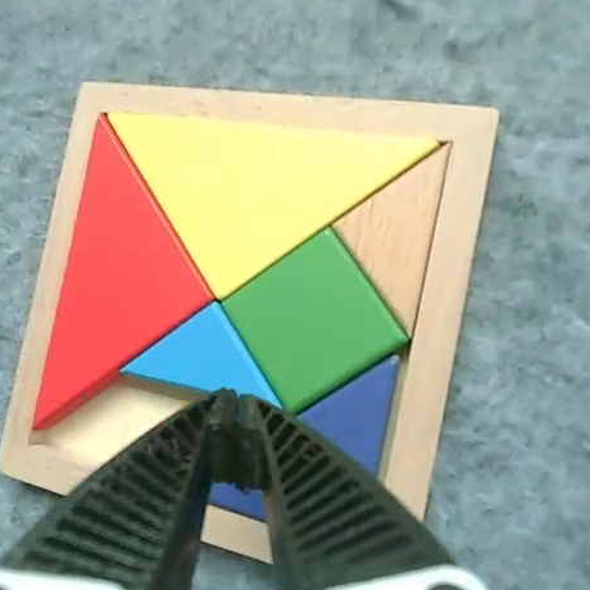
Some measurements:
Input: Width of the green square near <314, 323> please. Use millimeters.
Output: 35
